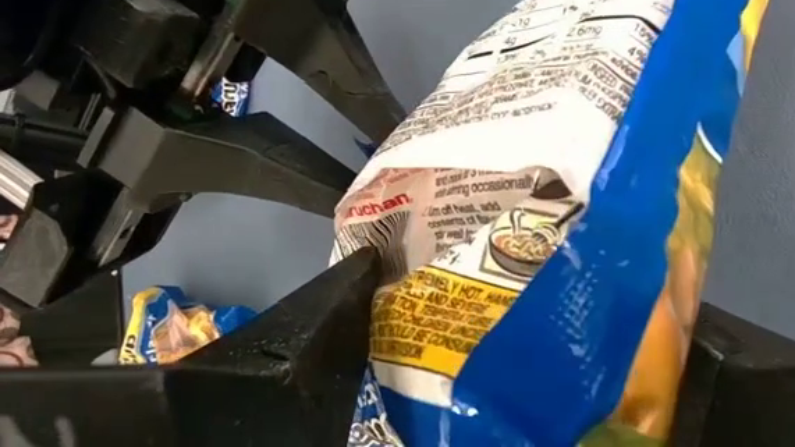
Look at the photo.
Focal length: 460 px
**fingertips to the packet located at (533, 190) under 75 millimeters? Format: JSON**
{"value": true}

